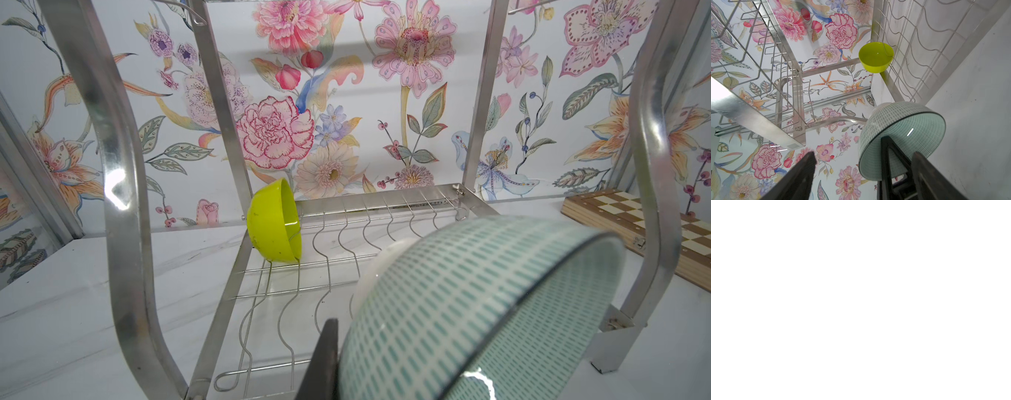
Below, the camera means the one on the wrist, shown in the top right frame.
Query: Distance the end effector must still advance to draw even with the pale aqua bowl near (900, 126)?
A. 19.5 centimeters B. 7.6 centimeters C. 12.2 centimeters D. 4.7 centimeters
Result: B
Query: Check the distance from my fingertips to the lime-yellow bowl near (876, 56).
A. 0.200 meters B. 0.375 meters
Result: B
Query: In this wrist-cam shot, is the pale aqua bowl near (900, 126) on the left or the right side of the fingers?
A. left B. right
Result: B
